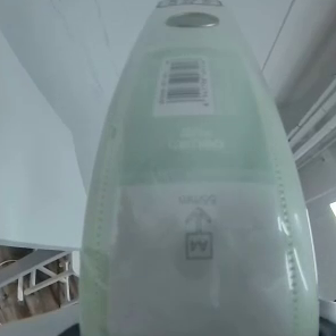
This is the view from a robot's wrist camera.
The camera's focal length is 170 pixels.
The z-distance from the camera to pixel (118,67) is 33.9 in.
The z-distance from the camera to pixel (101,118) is 43.1 in.
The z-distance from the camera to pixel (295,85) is 57.0 in.
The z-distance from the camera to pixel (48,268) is 41.7 in.
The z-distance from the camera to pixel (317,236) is 65.0 in.
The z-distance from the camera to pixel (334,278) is 50.2 in.
